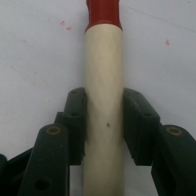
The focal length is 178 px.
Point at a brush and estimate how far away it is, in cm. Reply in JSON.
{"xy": [104, 82], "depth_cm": 8.9}
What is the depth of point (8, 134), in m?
0.106
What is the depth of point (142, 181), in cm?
10.0
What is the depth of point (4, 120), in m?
0.108
